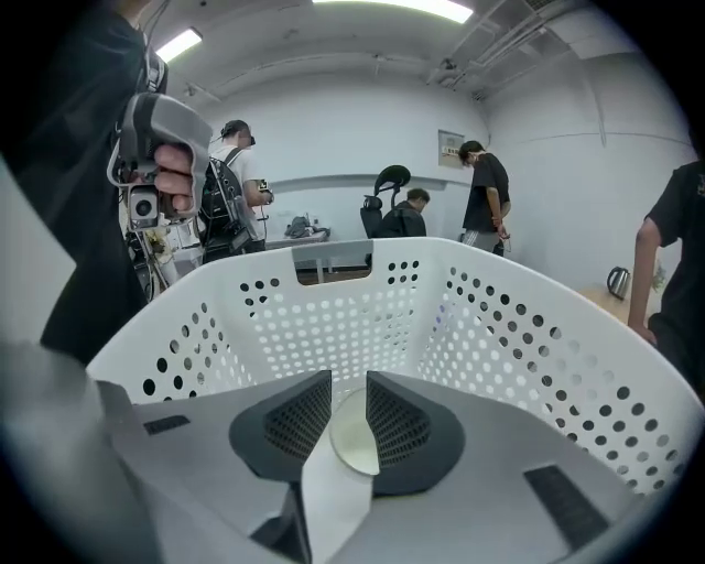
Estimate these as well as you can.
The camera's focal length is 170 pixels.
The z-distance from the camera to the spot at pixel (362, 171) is 201 cm.
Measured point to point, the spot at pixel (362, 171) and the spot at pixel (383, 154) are 38 cm apart.
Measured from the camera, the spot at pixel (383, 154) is 190 cm away.
